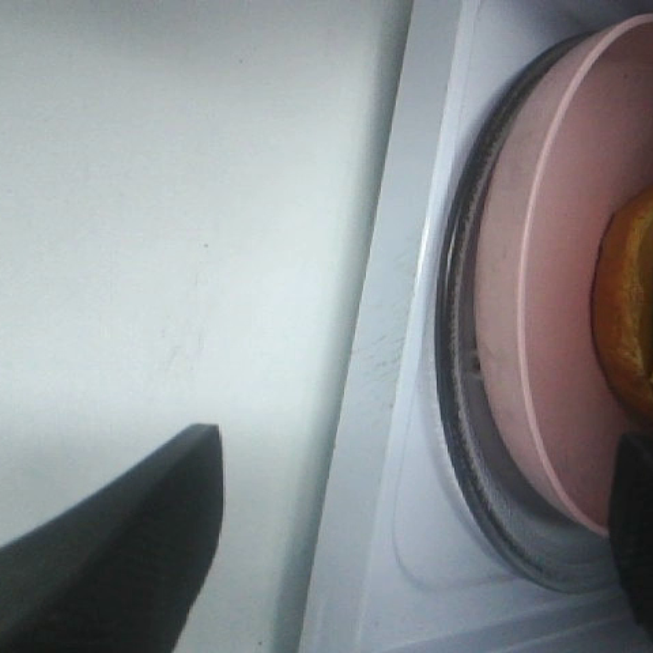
my fingertips and the pink plate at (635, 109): how far apart? (in centimeters) Number only.

23

